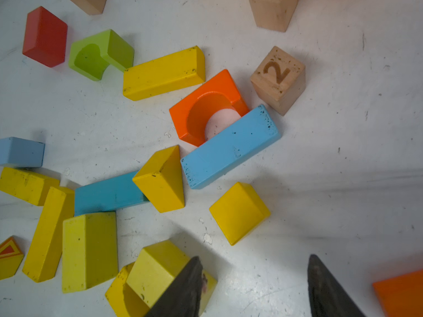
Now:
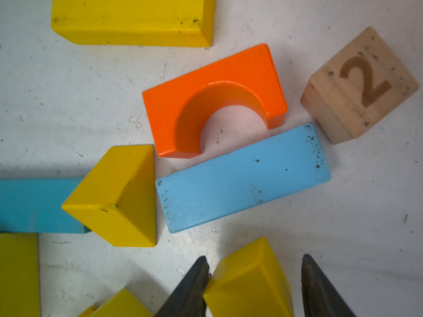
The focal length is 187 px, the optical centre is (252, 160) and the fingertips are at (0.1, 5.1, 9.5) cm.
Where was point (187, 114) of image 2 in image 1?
[193, 115]
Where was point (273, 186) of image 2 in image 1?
[246, 145]
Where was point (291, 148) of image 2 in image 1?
[252, 121]
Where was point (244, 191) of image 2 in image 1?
[229, 152]
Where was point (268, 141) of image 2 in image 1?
[239, 120]
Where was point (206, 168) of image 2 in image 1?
[207, 144]
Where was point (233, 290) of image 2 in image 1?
[228, 207]
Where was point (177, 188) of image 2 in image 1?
[192, 160]
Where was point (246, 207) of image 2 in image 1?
[233, 163]
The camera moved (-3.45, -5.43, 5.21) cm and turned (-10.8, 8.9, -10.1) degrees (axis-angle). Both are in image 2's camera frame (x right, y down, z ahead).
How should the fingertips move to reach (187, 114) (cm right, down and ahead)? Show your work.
Match in image 1: (193, 115)
Lens distortion: small
Corrected for the turn = (193, 115) rotated by (10.8, -8.9, 10.1) degrees = (167, 57)
Disparity in y = 57 − 114 = -57 px
Pixels from centre = 57 − 160 = -103 px
Depth = (focal length × move down − pixels from centre × move ahead) / disparity = (187 × (-5.43) − (-103) × 5.21) / (-57) = (-1015.41 − (-536.63)) / (-57) = -478.78 / (-57) = 8.4 cm
Right of the camera ≈ -2.9 cm
Down from the camera ≈ -1.9 cm
Offset = (right, down, depth) − fingertips = (-2.9, -1.9, 8.4) − (0.1, 5.1, 9.5) = (-3.0, -7.0, -1.1) cm
Would the fingertips close on that exact spot? no
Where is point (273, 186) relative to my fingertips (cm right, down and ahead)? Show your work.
Match in image 1: (246, 145)
Lens distortion: small
Corrected for the turn = (246, 145) rotated by (10.8, -8.9, 10.1) degrees = (222, 105)
Disparity in y = 105 − 186 = -81 px
Pixels from centre = 105 − 160 = -55 px
Depth = (focal length × move down − pixels from centre × move ahead) / disparity = (187 × (-5.43) − (-55) × 5.21) / (-81) = (-1015.41 − (-286.55)) / (-81) = -728.86 / (-81) = 9.0 cm
Right of the camera = (x − centre x) × depth / focal length = (273 − 252) × 9.0 / 187 = 1.0 cm
Down from the camera = (y − centre y) × depth / focal length = (186 − 160) × 9.0 / 187 = 1.3 cm
Offset = (right, down, depth) − fingertips = (1.0, 1.3, 9.0) − (0.1, 5.1, 9.5) = (0.9, -3.8, -0.5) cm
Would the fingertips close on that exact spot? no
